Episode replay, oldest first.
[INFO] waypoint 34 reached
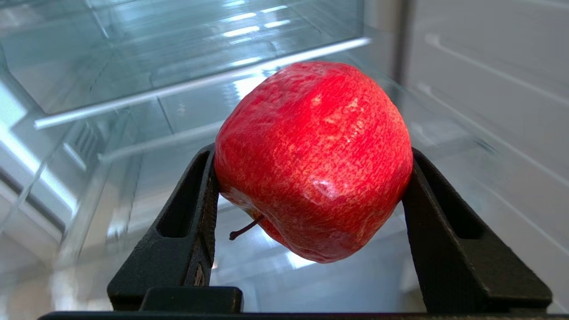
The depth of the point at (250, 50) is 434mm.
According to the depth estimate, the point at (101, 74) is 386mm from the camera.
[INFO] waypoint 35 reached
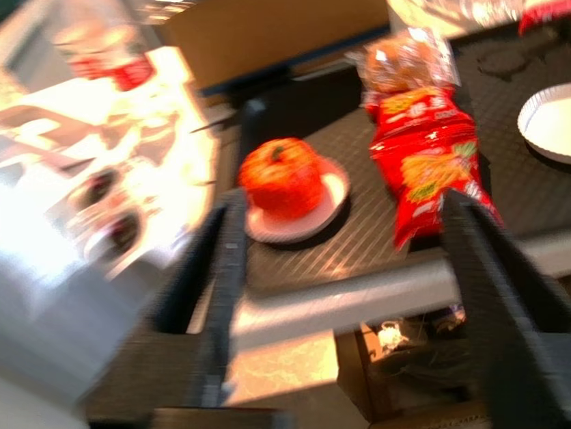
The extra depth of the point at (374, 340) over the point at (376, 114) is 734mm.
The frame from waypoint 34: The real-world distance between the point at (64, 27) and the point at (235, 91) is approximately 228mm.
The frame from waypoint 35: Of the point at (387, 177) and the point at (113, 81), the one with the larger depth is the point at (113, 81).
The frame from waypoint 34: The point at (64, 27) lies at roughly 343mm from the camera.
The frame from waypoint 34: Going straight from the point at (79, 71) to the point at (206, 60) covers 166mm.
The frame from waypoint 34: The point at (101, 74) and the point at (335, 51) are 343mm apart.
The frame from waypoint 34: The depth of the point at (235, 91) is 464mm.
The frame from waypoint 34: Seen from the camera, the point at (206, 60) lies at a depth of 420mm.
